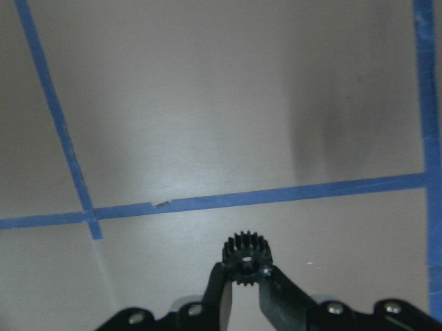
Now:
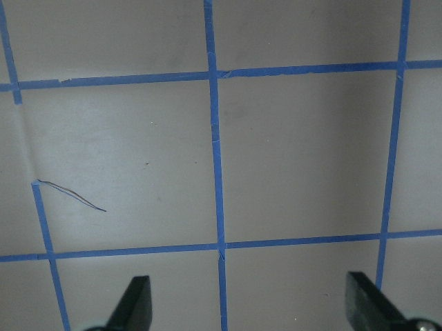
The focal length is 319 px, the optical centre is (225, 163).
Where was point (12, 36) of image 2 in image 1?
[78, 144]
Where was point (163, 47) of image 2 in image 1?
[330, 137]
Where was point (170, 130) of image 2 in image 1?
[343, 275]
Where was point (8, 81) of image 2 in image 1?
[81, 209]
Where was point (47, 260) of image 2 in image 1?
out of view
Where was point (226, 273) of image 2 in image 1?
out of view
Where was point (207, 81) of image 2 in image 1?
[423, 190]
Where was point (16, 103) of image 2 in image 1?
[94, 238]
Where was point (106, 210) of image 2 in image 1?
out of view
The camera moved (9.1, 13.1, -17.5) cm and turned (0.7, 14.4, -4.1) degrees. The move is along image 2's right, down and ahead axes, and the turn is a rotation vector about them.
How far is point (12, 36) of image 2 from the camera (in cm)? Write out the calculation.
Match in image 1: (78, 144)
Lens distortion: small
With the camera's turn undone = (78, 144) rotated by (-0.7, -14.4, 4.1) degrees = (-32, 130)
Disparity in y = 130 - 36 = 94 px
Pixels from centre = 130 - 163 = -33 px
Depth = (focal length * move down - pixels from centre * move ahead) / disparity = (319 * 13.1 - (-33) * (-17.5)) / 94 = (4178.9 - 577.5) / 94 = 3601.4 / 94 = 38.3 cm
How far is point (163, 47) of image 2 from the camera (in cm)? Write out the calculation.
Match in image 1: (330, 137)
Lens distortion: small
With the camera's turn undone = (330, 137) rotated by (-0.7, -14.4, 4.1) degrees = (248, 147)
Disparity in y = 147 - 47 = 100 px
Pixels from centre = 147 - 163 = -16 px
Depth = (focal length * move down - pixels from centre * move ahead) / disparity = (319 * 13.1 - (-16) * (-17.5)) / 100 = (4178.9 - 280) / 100 = 3898.9 / 100 = 39.0 cm
